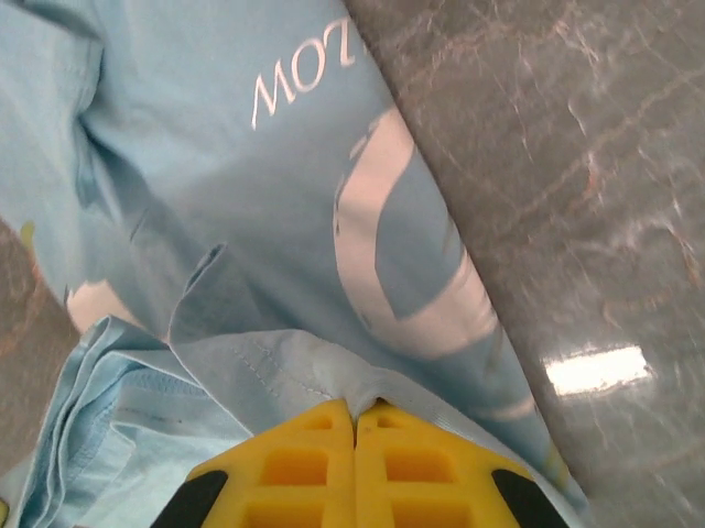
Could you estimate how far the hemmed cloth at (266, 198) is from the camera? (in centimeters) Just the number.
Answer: 17.6
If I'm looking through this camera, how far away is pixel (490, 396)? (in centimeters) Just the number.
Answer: 17.7
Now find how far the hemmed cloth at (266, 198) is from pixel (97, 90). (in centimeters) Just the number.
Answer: 8.6
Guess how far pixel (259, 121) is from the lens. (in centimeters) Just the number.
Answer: 16.8
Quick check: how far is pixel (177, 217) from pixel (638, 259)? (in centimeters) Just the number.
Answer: 18.6
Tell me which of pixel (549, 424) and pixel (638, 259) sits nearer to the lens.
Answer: pixel (638, 259)
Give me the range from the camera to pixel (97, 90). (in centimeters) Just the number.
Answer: 18.0
